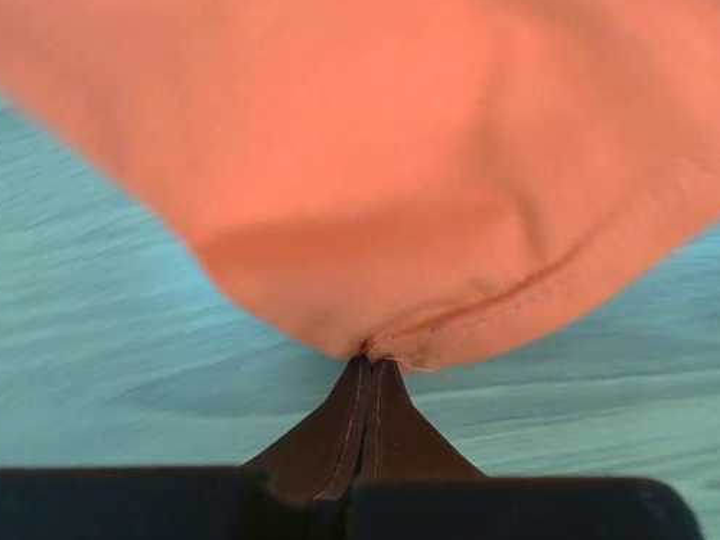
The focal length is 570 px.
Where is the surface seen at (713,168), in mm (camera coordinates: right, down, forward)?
(80, -23, 123)

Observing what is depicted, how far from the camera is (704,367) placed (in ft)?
0.481

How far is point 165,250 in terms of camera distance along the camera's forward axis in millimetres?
141

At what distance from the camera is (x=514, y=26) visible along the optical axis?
11.4cm

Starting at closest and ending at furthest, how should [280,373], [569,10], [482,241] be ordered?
1. [569,10]
2. [482,241]
3. [280,373]

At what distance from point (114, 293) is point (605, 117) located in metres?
0.124

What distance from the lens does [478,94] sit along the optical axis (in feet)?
0.394

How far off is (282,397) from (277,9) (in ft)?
0.319

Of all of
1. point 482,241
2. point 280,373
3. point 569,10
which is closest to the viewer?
point 569,10

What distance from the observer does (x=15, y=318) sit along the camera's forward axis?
15.1cm

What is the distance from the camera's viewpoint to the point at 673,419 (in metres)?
0.155

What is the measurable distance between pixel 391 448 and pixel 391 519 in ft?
0.181

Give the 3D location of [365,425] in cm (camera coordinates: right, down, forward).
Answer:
(0.1, 2.7, 9.6)

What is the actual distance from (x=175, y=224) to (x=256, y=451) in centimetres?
7.2

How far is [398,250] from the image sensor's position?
135 millimetres

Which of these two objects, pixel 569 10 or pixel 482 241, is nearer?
pixel 569 10

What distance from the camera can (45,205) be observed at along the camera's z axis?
0.137 metres

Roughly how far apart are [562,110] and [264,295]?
3.21 inches

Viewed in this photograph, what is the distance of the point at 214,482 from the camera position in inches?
1.32

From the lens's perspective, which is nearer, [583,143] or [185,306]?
[583,143]

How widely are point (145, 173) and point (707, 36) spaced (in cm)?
12.4

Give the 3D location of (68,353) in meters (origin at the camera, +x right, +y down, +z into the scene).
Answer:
(-0.078, 0.022, 0.155)
